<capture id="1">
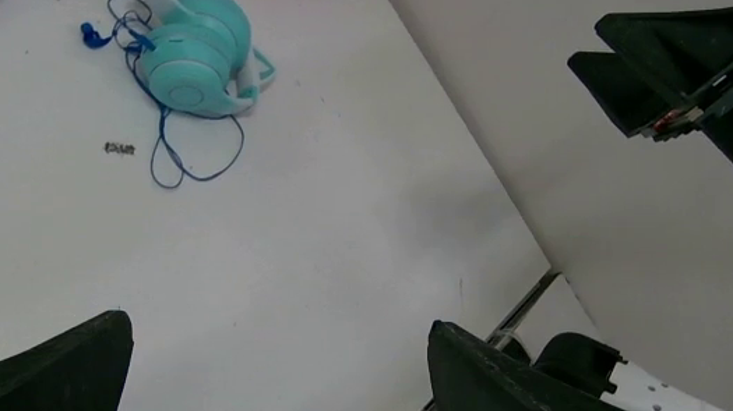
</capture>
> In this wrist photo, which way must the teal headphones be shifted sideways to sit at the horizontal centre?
Right
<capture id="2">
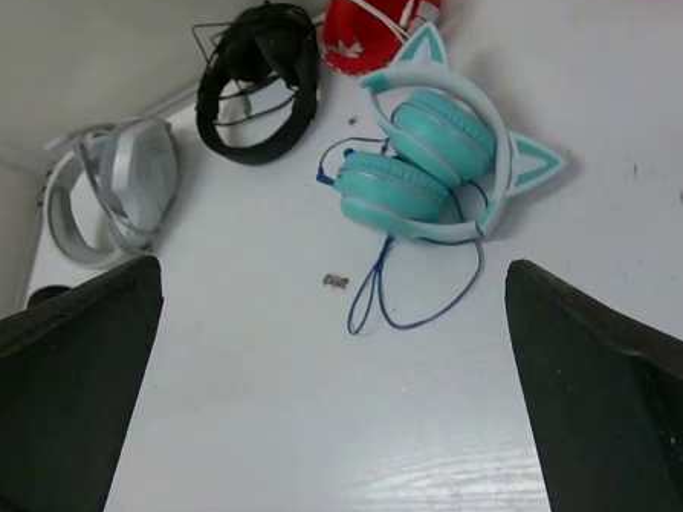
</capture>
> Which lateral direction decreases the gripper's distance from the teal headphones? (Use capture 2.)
Right
